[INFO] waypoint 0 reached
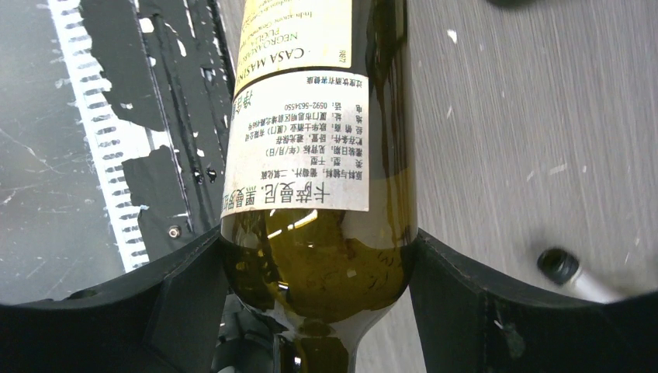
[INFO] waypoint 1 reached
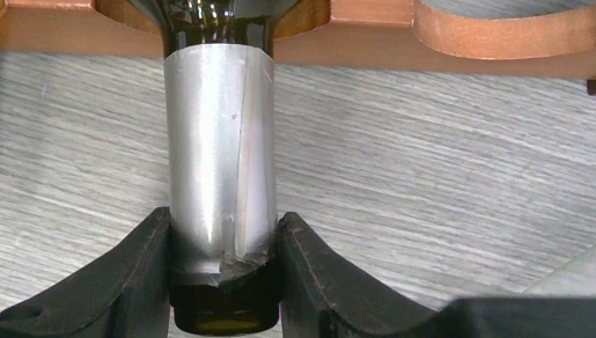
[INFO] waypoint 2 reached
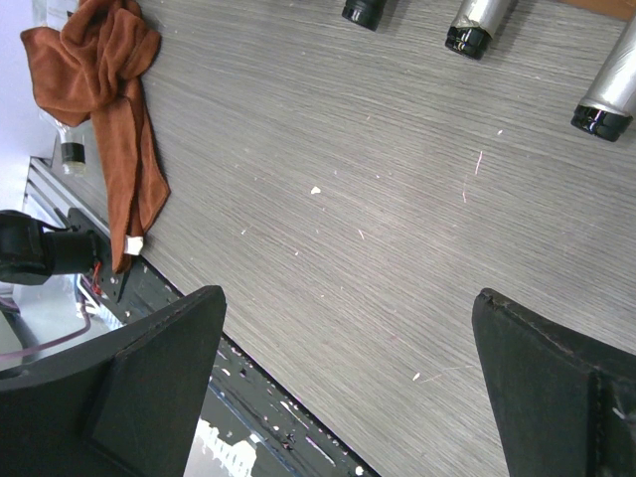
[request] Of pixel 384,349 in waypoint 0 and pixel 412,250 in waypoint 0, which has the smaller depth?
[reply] Should be pixel 412,250 in waypoint 0.
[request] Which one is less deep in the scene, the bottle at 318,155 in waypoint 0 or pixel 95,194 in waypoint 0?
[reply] The bottle at 318,155 in waypoint 0 sits closer.
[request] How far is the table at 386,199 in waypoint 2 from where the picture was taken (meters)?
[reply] The camera is 0.351 m from the table at 386,199 in waypoint 2.
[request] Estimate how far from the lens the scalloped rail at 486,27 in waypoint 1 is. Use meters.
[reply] Somewhere near 0.186 m.
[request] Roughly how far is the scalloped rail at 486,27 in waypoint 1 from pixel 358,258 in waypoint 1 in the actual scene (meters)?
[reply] ~0.095 m
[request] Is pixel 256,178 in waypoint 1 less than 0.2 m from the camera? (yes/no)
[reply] Yes
